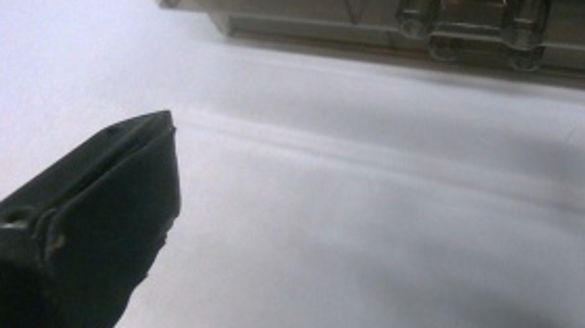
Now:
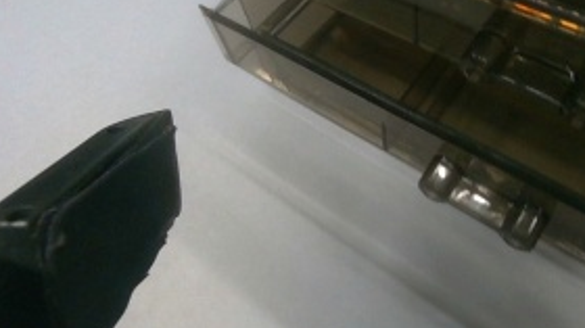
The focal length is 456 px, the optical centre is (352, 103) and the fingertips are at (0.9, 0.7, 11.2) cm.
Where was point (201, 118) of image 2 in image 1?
[160, 95]
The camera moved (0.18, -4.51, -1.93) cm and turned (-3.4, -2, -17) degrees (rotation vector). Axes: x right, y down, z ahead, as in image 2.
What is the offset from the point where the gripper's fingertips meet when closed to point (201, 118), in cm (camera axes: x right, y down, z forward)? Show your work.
Match in image 1: (160, 95)
Lens distortion: small
With the camera's turn undone = (160, 95) rotated by (3.4, 2, 17) degrees = (192, 15)
Shift in y = 15 − 118 = -103 px
Pixels from centre = 15 − 103 = -88 px
Depth = (focal length × move down − pixels from centre × move ahead) ÷ shift = (456 × (-4.51) − (-88) × (-1.93)) ÷ (-103) = (-2056.56 − 169.84) ÷ (-103) = -2226.4 ÷ (-103) = 21.6 cm
Right of the camera = (x − centre x) × depth ÷ focal length = (201 − 352) × 21.6 ÷ 456 = -7.2 cm
Down from the camera = (y − centre y) × depth ÷ focal length = (118 − 103) × 21.6 ÷ 456 = 0.7 cm
Offset = (right, down, depth) − fingertips = (-7.2, 0.7, 21.6) − (0.9, 0.7, 11.2) = (-8.1, 0.0, 10.4) cm
Between the fingers? no
